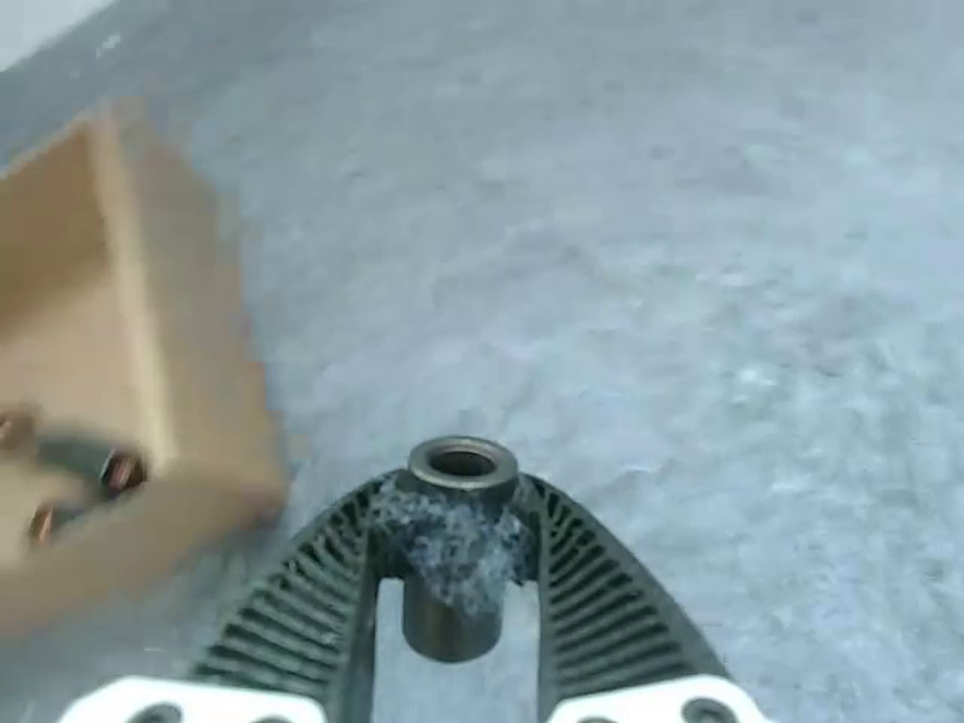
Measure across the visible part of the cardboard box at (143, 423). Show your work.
Actual size ≈ 16.8 cm
Endpoints: (143, 121), (143, 588)
Size in the image = 588 - 121 = 467 px
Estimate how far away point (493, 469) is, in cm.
11.1
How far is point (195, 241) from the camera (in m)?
0.246
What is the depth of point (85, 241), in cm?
28.8
